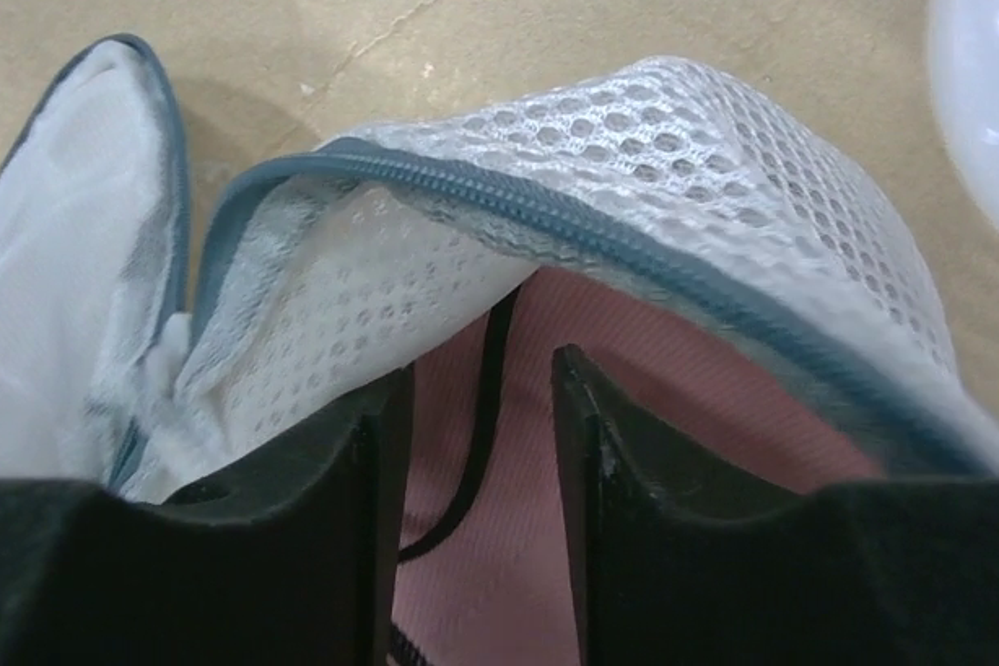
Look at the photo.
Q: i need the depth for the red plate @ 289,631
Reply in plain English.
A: I can't see the red plate here.
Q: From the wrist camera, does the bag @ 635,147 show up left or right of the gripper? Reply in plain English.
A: Should be right.
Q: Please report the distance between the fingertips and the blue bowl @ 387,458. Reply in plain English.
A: I can't find the blue bowl in this picture.
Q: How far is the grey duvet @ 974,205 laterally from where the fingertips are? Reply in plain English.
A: This photo doesn't show any grey duvet.
